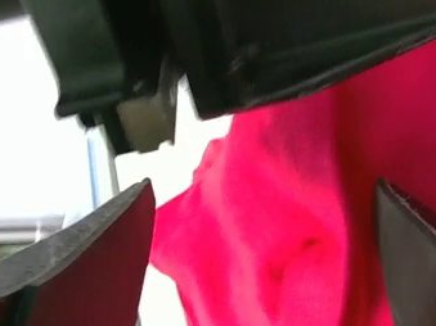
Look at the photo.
Give the lateral move that would center the gripper on the crimson cloth at column 284, row 263.
0.3 inches to the right
i need the depth for the crimson cloth at column 284, row 263
7.2 inches
